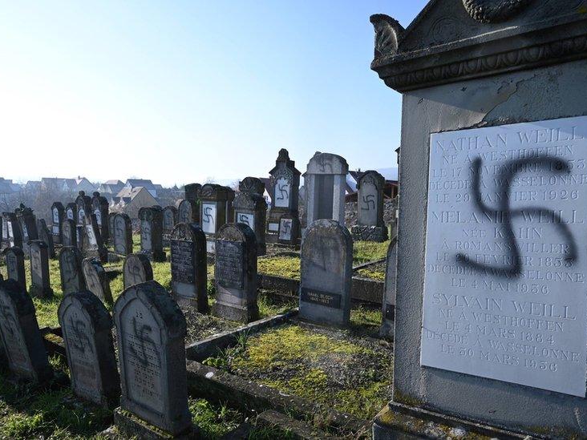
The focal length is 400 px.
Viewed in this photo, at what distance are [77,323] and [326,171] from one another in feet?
33.8

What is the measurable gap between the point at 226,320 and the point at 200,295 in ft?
2.47

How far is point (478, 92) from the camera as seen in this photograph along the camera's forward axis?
207cm

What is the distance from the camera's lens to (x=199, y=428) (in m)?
3.32

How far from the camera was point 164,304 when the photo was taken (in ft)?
10.6

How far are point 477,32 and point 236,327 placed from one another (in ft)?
17.0

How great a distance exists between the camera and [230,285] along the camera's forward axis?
6.65 m

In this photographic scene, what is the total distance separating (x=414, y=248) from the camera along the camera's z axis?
2.29m

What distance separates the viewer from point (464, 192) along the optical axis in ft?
6.91

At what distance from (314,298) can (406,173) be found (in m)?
3.96

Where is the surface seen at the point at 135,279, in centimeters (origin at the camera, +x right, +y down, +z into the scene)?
(-289, 109, 750)

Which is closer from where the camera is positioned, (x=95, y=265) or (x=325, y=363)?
(x=325, y=363)

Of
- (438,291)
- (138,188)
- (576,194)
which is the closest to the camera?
(576,194)

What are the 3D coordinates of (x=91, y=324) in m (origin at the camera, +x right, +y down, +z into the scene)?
(-1.91, 0.99, 3.89)

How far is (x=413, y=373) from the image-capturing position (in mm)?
2312

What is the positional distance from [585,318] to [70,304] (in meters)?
4.22

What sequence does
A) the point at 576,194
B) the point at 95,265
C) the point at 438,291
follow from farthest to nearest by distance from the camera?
the point at 95,265 > the point at 438,291 > the point at 576,194

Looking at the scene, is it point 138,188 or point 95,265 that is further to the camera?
point 138,188

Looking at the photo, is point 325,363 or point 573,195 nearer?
point 573,195

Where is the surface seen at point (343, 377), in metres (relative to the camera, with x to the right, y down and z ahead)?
(0.53, 1.65, 4.21)

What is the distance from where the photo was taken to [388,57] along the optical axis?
2223mm

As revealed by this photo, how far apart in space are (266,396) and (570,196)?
291 cm

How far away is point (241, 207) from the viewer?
11.0 m
